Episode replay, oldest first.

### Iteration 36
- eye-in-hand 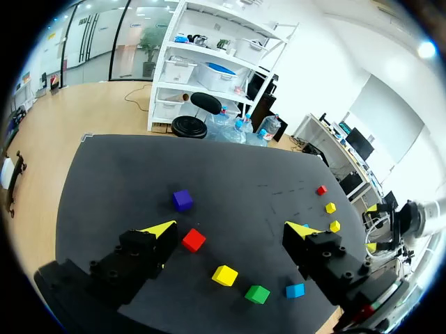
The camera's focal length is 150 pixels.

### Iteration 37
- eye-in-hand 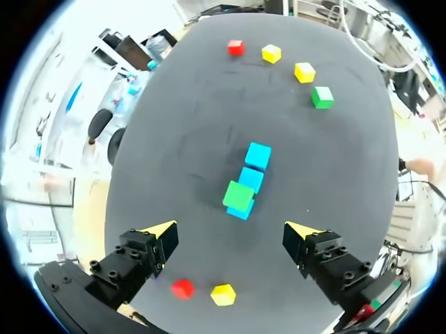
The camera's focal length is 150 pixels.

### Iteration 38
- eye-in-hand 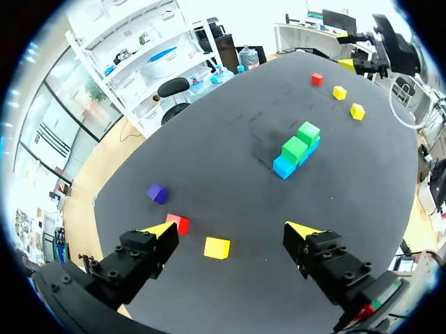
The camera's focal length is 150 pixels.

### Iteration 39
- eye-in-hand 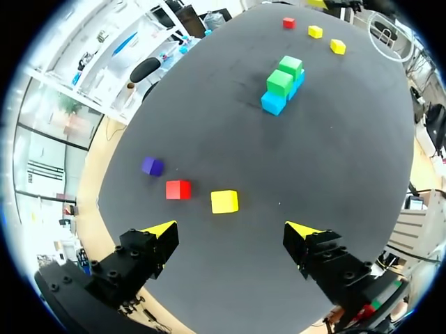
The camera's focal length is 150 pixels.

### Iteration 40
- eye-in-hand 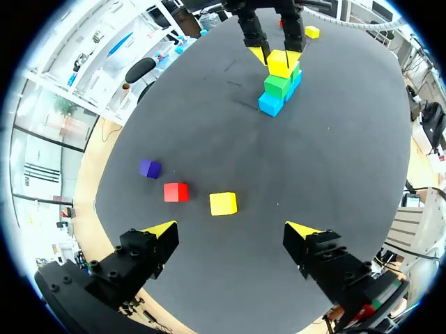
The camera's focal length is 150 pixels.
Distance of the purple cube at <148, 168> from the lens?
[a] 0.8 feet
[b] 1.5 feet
[a]
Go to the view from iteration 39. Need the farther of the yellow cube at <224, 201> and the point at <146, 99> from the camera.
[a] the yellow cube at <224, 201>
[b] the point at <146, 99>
[b]
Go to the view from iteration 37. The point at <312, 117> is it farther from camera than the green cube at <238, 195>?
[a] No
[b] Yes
[b]
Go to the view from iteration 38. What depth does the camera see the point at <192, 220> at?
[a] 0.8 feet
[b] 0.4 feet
[a]
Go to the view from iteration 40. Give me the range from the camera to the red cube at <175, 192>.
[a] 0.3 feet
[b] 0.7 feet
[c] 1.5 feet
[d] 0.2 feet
[b]
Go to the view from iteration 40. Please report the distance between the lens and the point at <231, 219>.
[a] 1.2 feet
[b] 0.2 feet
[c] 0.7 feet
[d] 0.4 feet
[c]
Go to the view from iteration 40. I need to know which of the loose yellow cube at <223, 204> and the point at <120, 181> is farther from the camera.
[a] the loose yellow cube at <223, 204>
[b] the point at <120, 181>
[b]
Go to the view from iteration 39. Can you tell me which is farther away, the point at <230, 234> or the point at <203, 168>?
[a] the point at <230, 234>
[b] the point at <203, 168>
[b]
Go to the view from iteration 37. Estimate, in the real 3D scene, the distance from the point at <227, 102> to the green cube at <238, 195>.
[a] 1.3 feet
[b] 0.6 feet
[b]
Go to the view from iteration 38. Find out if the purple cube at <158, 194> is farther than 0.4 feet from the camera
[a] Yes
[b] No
[a]
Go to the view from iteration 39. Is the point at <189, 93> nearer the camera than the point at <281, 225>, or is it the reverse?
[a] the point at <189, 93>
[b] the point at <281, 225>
[b]
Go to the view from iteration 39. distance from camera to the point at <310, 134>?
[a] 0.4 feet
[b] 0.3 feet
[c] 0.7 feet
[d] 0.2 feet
[c]
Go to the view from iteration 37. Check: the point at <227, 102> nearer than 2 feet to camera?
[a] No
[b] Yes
[b]
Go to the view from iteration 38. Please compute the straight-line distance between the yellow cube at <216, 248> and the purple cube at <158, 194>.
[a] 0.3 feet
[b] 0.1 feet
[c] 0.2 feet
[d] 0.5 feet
[d]
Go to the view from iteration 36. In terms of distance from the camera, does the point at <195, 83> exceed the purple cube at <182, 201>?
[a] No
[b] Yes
[b]
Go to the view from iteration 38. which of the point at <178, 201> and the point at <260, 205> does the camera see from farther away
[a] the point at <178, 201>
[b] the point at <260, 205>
[a]
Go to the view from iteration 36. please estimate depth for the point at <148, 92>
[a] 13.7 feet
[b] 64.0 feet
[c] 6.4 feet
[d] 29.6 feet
[c]
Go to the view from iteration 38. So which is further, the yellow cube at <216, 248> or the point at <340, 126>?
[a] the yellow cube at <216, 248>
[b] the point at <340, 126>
[b]
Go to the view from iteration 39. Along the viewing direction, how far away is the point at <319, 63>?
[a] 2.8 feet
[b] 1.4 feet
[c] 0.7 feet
[c]
